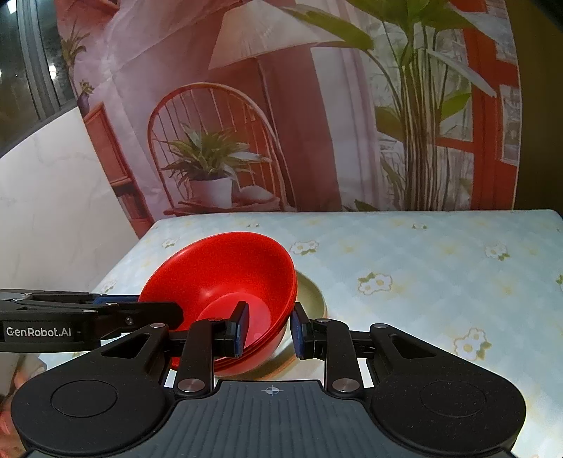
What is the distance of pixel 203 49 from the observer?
1.421 feet

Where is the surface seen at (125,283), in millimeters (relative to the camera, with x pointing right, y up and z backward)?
(-291, -75, -471)

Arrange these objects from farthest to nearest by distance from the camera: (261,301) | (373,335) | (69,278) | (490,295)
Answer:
(69,278) → (490,295) → (261,301) → (373,335)

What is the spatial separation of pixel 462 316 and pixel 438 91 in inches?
14.08

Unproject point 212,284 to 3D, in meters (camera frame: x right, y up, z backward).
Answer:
(-0.045, -0.030, -0.201)

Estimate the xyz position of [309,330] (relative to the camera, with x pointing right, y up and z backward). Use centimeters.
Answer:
(1.6, -3.4, -10.3)

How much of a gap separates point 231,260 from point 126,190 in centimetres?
83.9

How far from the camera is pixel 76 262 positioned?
3.146 ft

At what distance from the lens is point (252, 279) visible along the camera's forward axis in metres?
0.194

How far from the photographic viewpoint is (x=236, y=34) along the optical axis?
38.9cm

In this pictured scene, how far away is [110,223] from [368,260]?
1102mm

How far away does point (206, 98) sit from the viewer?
0.513 m

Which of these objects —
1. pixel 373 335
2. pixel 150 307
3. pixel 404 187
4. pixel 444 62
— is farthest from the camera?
pixel 404 187

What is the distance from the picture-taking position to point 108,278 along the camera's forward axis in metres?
0.508

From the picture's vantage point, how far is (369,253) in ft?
1.193

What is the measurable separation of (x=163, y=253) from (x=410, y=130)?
0.542 metres

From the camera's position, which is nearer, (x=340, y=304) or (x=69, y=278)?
(x=340, y=304)

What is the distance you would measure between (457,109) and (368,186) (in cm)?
24.7

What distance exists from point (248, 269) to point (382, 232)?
28.1 cm

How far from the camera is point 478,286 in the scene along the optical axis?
0.814 ft

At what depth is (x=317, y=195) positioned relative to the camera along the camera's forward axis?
1.869ft

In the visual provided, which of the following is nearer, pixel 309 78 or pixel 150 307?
pixel 150 307

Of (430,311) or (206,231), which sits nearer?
(430,311)
